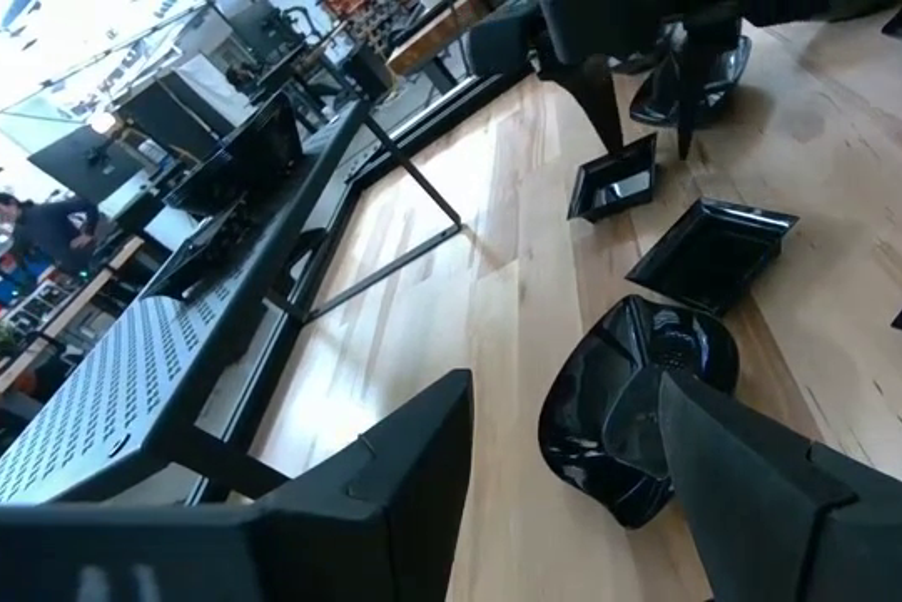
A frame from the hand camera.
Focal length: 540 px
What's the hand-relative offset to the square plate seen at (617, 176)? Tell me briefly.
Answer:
Approximately 2.0 in right, 0.5 in up and 11.2 in forward.
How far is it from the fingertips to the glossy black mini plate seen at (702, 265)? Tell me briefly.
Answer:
About 7.4 in.
